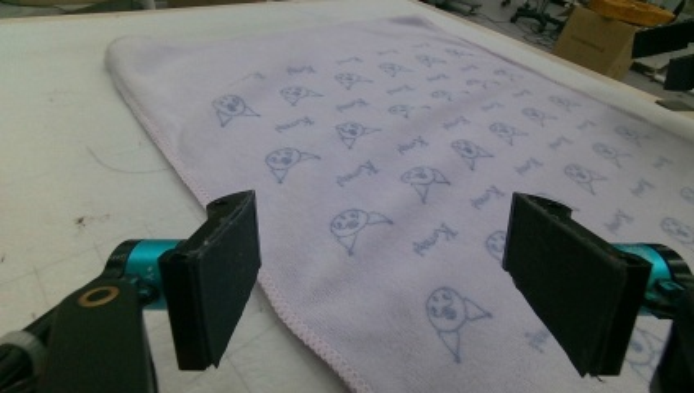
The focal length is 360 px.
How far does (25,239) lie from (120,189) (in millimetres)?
40

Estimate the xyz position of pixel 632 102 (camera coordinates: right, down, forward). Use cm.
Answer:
(29.6, -9.8, 36.6)

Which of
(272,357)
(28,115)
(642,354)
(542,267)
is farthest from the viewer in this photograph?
(28,115)

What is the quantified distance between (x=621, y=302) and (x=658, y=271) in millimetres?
17

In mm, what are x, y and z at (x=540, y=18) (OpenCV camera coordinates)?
(1771, -1625, 3225)

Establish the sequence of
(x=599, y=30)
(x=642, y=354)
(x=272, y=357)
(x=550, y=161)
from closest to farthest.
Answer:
(x=272, y=357) < (x=642, y=354) < (x=550, y=161) < (x=599, y=30)

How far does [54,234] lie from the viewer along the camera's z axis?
5.68 inches

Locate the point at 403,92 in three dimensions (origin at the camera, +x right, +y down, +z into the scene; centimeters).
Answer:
(4.7, -8.6, 29.5)

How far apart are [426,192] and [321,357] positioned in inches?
4.42

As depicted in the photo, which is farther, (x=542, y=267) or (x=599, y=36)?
(x=599, y=36)

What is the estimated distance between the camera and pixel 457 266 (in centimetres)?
16.6

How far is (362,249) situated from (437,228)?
1.74 inches

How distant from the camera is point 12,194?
156 millimetres

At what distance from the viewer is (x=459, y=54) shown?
390 mm

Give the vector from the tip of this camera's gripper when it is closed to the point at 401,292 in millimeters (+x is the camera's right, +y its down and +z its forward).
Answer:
(13, 33, 37)

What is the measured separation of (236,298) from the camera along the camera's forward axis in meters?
0.082

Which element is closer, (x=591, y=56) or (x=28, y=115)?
(x=28, y=115)

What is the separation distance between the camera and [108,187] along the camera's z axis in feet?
0.551

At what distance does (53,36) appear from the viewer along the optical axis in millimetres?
273

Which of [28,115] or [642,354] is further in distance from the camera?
[28,115]

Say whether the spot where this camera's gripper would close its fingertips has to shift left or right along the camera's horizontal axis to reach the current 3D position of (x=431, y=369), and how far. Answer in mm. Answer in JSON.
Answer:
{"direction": "right", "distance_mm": 21}

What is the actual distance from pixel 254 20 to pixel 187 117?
19.7 cm

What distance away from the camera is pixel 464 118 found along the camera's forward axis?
0.278 m

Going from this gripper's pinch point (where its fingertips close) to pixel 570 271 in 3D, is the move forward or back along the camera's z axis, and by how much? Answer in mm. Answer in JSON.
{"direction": "back", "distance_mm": 39}

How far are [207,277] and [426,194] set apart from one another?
15.2 cm

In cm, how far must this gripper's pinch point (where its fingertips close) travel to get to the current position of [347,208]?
7.1

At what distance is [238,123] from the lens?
225mm
